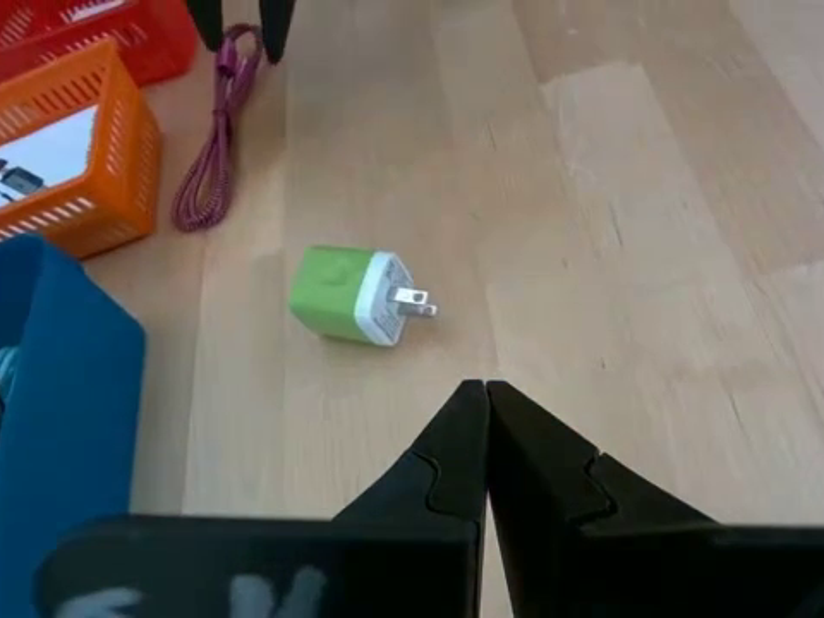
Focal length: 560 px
How wide does the hand have to open to take the charger at <354, 294>? I need it in centimetres.

3.7

Which of the charger at <354, 294> and the white printed card at <23, 160> is at the greater distance from the camera?

white printed card

Check the length of the charger at <354, 294>. I need it in centimetres.

6.0

Using depth, how far is the white printed card at <23, 160> from the charger at <354, 294>? I need it in centimetres.

25.3

